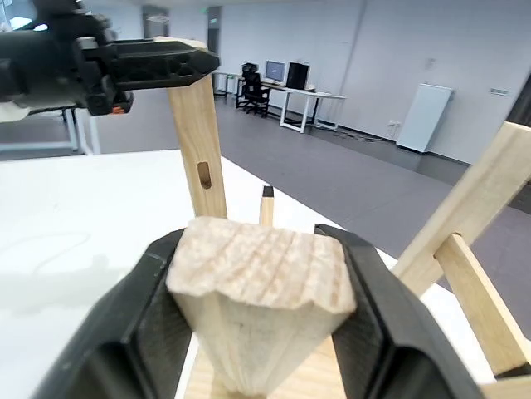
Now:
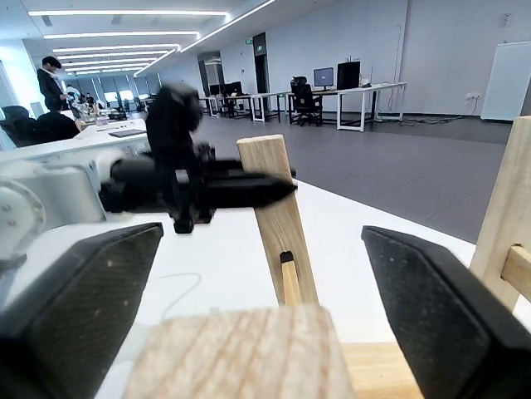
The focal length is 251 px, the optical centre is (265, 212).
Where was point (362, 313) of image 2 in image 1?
hidden
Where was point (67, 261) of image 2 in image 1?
on the gripper
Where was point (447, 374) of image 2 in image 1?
on the gripper
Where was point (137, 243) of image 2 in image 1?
on the gripper
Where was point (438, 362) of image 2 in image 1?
on the gripper
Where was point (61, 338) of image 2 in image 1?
on the gripper
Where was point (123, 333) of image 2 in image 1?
on the gripper
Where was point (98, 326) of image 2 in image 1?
on the gripper
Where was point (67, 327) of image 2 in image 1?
on the gripper
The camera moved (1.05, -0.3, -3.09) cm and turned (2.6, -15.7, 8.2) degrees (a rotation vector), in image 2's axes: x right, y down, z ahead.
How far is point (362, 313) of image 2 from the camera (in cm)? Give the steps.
In image 1: hidden, so can't triangulate
Depth by eye ≈ 33.1 cm
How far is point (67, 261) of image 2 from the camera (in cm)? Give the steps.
In image 1: it moves with the camera, so can't triangulate
Depth by eye ≈ 6.8 cm
